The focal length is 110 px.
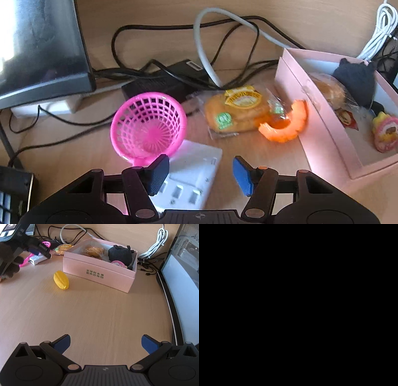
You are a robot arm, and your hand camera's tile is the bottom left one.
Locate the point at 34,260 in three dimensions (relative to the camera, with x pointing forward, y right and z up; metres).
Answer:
(0.308, -0.223, 0.154)

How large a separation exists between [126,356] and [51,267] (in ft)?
1.063

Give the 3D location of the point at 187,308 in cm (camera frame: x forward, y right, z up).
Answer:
(18.5, 19.3, -0.2)

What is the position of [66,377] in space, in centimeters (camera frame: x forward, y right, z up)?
(4.9, -1.9, -3.9)

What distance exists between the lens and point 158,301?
0.294 m

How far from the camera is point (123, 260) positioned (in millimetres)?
349

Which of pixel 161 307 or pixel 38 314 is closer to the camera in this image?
pixel 38 314

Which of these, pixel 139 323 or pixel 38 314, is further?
pixel 139 323

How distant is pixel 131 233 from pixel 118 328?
1.288ft

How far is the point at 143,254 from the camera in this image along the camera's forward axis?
0.404m

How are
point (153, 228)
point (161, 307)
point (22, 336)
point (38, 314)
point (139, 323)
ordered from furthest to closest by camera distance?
point (153, 228), point (161, 307), point (139, 323), point (38, 314), point (22, 336)

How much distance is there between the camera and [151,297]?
11.81 inches

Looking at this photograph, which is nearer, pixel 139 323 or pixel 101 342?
pixel 101 342

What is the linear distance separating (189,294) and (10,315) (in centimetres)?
40.4

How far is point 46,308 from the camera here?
0.216 meters

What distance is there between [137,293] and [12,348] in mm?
326

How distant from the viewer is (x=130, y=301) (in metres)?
0.271

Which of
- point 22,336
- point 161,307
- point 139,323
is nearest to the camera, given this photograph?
point 22,336

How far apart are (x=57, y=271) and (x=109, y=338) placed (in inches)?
8.06

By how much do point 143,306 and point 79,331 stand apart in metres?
0.172

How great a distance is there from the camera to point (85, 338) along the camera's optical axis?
0.188 meters

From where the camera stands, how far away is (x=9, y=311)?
0.191 m

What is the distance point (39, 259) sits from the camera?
1.066ft
